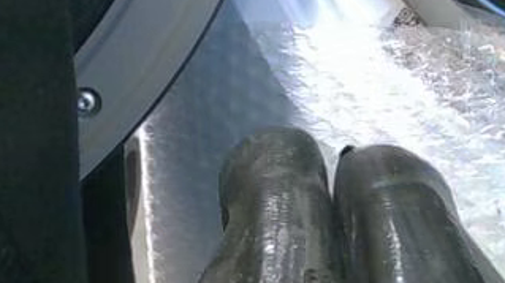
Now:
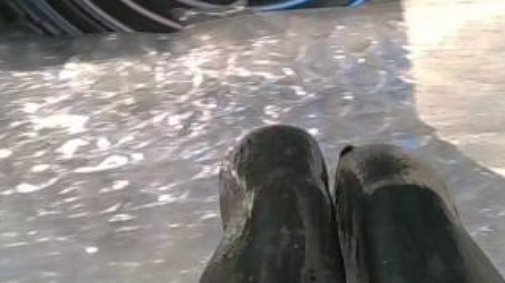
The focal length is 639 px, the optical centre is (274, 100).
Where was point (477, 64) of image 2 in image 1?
out of view
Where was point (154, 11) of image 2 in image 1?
hidden
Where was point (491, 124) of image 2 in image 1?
out of view
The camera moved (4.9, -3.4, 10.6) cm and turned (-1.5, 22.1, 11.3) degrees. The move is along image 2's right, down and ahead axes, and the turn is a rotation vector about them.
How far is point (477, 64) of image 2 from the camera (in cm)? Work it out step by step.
In image 1: out of view, so can't triangulate
Depth ~ 15.7 cm
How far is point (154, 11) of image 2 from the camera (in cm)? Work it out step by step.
In image 1: hidden, so can't triangulate
Depth ~ 68.1 cm
